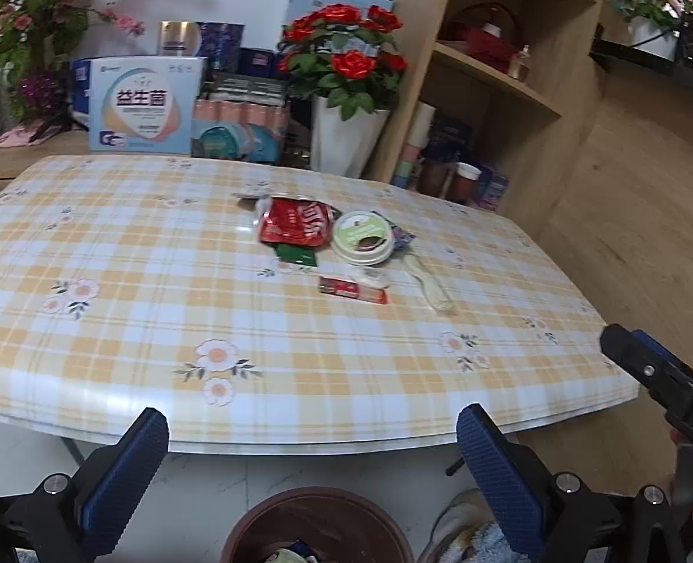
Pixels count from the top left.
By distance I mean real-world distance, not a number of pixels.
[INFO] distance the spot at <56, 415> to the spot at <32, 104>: 0.993 metres.
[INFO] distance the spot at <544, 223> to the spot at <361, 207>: 0.640 metres.
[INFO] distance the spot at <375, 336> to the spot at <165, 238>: 0.290 metres.
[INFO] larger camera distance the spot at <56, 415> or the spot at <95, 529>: The spot at <56, 415>.
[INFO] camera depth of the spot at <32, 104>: 0.629 metres.
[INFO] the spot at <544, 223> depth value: 0.951 metres.
